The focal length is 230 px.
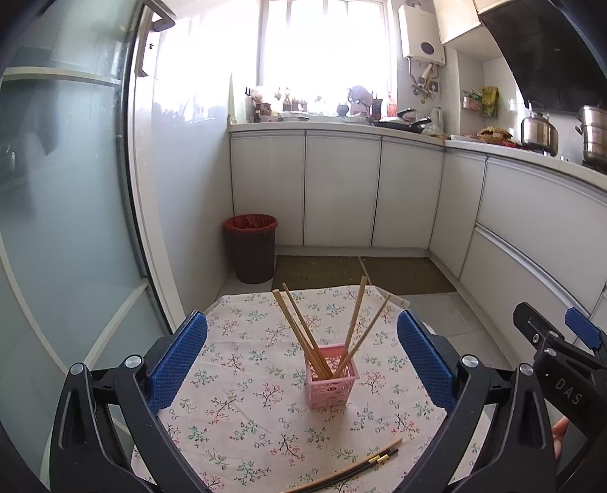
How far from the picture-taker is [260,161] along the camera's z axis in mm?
1162

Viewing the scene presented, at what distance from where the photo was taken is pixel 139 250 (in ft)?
1.154

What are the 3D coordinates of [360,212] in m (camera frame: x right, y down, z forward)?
(0.319, -0.202, 1.278)

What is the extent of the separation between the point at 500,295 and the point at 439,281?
476 millimetres

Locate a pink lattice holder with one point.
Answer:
[332,376]

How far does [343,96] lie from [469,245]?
1.397 meters

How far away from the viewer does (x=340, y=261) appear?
1.376 meters

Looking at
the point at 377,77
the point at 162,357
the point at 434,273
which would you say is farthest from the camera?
the point at 377,77

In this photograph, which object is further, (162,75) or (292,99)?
(292,99)

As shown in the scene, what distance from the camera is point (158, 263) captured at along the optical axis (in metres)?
0.404

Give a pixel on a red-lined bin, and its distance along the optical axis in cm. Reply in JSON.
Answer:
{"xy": [251, 253], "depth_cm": 108.5}

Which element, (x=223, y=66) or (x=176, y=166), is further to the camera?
(x=223, y=66)

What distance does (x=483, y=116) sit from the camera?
110.2cm

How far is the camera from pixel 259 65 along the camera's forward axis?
1.420 m

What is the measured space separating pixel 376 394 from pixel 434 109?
184.6 cm

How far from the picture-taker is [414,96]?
55.22 inches

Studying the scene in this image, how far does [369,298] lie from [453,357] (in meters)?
0.587

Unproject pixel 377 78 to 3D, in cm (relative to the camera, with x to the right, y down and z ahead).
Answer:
(59.1, -136.1, 144.1)

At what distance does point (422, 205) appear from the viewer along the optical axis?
124.6 centimetres

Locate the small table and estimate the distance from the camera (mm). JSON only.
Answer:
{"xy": [243, 417], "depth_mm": 320}
